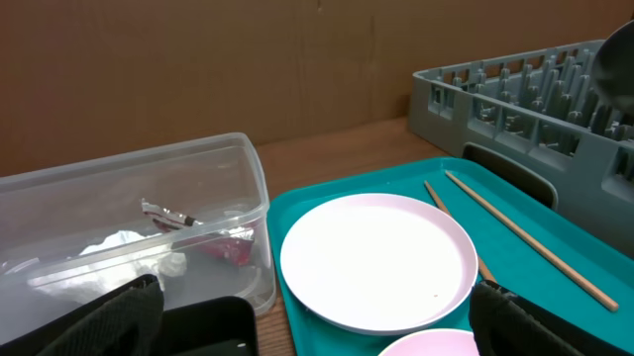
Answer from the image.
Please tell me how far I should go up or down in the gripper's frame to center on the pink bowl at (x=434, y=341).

Just 4.3 in down.

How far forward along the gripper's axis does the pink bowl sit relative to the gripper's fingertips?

2.6 in from the fingertips.

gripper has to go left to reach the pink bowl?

Nope.

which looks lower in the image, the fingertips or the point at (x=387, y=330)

The point at (x=387, y=330) is lower in the image.

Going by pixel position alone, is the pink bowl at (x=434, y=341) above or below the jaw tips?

The pink bowl at (x=434, y=341) appears below the jaw tips in the shot.

